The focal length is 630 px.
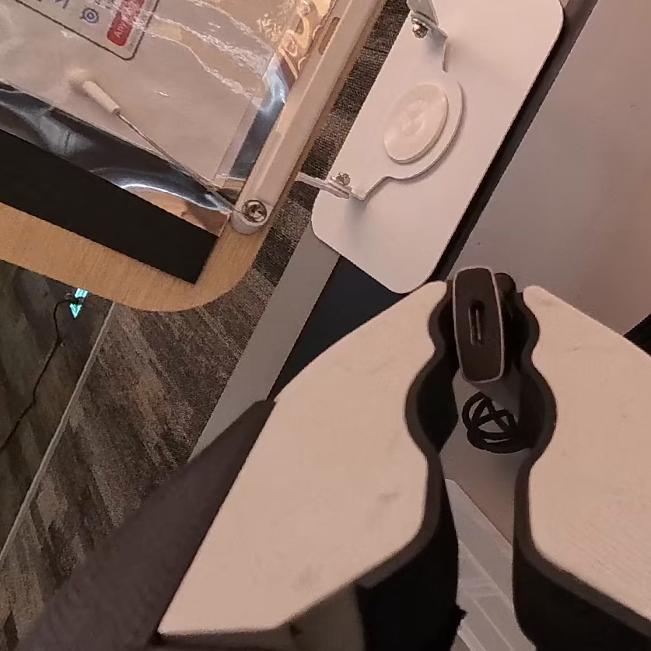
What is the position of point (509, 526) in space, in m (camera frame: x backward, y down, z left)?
(-0.328, 0.111, -0.102)

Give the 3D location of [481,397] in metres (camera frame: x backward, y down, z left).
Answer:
(-0.345, 0.041, -0.090)

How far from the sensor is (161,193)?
34.2cm

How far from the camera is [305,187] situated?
2.00 m

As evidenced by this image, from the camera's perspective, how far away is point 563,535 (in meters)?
0.07

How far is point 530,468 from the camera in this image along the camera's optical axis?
0.255ft

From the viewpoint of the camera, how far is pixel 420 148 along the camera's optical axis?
44.8 centimetres

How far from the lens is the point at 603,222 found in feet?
1.07

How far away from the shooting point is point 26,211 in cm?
34.2

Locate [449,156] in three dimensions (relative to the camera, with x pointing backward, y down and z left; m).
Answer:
(-0.436, -0.119, -0.089)

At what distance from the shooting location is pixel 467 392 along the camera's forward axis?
373mm

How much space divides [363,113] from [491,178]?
0.526ft

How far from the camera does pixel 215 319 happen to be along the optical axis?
2.23m
